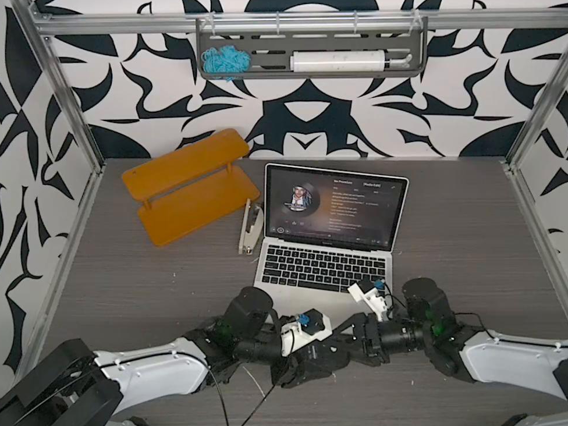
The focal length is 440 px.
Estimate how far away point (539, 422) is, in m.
0.609
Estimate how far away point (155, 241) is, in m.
1.047
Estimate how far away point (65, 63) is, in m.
1.030
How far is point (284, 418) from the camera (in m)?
0.806
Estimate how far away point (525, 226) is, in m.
1.088
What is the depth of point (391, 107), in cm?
114.7
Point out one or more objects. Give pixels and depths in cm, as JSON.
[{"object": "teal cloth ball", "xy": [229, 61], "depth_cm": 92.1}, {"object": "grey stapler", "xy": [253, 219], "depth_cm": 107.0}, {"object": "white paper roll", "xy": [363, 63], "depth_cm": 91.5}]
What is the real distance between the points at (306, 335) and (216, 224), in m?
0.464
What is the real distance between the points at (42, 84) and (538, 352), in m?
1.084
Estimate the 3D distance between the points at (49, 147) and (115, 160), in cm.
20.5
